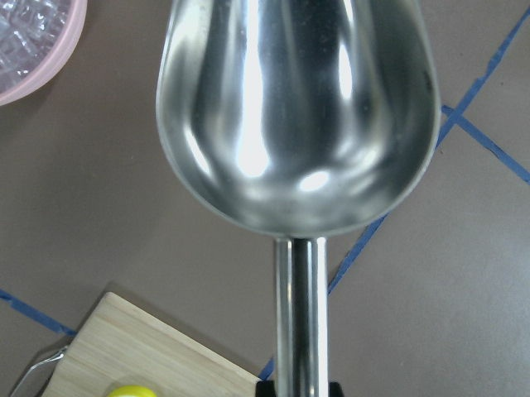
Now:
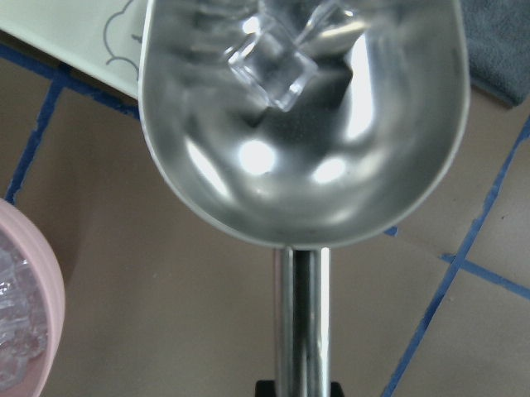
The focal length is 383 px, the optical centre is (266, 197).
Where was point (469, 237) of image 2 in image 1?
[468, 95]
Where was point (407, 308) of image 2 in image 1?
hidden
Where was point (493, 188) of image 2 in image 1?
[498, 53]
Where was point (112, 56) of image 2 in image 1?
out of view
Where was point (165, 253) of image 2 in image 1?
hidden
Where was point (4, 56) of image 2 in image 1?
out of view
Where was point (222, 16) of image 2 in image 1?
out of view
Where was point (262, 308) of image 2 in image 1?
hidden
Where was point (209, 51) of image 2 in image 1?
out of view
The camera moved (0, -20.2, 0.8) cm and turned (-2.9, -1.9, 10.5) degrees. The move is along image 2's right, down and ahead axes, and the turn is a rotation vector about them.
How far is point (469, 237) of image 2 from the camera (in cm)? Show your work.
In image 1: (468, 95)
Lens distortion: small
Corrected for the turn = (468, 95) rotated by (2.9, 1.9, -10.5) degrees = (463, 34)
Shift in y = 34 - 237 = -203 px
Pixels from centre = 34 - 197 = -163 px
Depth = (focal length * move down - pixels from centre * move ahead) / shift = (383 * (-20.2) - (-163) * 0.8) / (-203) = (-7736.6 - (-130.4)) / (-203) = -7606.2 / (-203) = 37.5 cm
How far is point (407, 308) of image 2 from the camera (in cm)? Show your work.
In image 1: hidden, so can't triangulate
Depth by eye ~ 37.7 cm
